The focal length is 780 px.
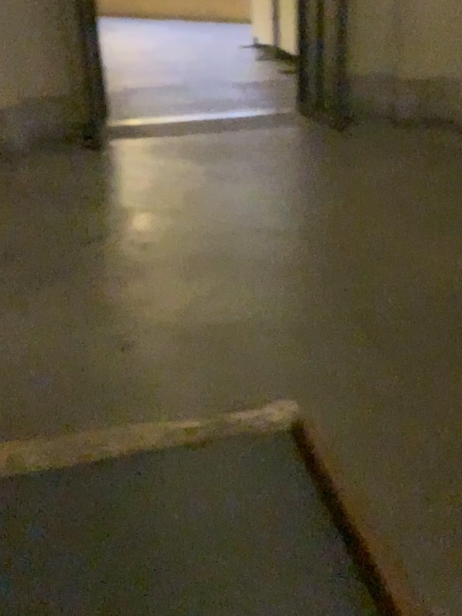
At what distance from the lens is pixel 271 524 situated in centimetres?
182

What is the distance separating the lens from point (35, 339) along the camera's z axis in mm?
2822

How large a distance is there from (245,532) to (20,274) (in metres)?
1.92

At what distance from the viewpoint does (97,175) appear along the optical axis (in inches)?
186

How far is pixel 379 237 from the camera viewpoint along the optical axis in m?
3.60

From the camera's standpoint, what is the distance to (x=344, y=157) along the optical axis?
192 inches

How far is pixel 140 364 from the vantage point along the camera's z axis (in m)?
2.64

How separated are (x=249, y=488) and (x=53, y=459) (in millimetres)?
549

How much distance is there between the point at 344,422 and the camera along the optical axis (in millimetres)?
2274

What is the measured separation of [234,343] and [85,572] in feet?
3.83

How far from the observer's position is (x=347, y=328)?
2807 mm

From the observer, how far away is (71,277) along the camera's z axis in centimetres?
331

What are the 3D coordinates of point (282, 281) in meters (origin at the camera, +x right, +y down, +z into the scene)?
(0.21, -0.11, 3.21)

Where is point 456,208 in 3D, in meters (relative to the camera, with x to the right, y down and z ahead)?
(1.15, -0.51, 3.92)

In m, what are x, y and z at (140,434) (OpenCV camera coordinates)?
(-0.25, 0.35, 2.22)

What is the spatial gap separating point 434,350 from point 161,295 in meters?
1.10
